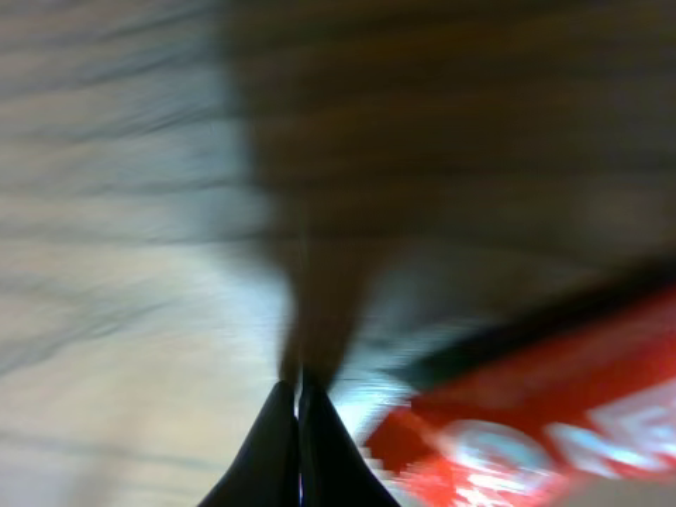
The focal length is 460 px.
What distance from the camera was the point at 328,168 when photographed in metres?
0.063

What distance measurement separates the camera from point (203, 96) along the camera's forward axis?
0.189ft

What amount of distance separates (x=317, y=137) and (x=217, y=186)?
17 mm

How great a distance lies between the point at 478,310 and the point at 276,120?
0.144 ft

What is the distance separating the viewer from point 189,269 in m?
0.077

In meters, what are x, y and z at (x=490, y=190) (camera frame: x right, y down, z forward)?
(0.020, -0.008, 0.063)

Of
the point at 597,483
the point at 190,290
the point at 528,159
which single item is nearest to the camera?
the point at 528,159

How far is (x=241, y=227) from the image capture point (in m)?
0.070

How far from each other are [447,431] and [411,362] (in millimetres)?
16

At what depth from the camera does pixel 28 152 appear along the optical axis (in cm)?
6.5

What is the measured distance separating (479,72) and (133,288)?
0.066 metres

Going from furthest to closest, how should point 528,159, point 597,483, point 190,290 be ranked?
point 597,483
point 190,290
point 528,159

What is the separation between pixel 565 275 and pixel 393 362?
0.033 m

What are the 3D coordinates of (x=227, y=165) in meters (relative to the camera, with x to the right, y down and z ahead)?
(-0.016, -0.012, 0.063)

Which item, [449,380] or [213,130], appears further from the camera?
[449,380]

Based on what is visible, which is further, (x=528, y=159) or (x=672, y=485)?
(x=672, y=485)

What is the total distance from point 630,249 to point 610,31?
0.030 m

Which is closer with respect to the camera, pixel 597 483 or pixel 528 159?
pixel 528 159

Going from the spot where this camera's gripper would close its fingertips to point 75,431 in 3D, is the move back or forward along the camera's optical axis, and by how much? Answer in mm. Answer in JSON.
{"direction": "forward", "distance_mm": 24}

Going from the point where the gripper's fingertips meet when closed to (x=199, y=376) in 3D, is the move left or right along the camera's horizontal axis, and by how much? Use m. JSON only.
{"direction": "left", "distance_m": 0.020}

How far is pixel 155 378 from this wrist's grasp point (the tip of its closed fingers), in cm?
3.2

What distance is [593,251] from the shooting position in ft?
0.219

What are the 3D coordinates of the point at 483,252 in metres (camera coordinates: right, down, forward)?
(0.021, 0.000, 0.069)

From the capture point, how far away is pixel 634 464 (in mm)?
85

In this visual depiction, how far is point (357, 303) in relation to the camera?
3.07 inches

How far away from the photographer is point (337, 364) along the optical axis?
3.47 inches

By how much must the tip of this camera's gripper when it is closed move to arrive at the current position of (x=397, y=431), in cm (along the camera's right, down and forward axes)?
(2.1, 0.2, 0.1)
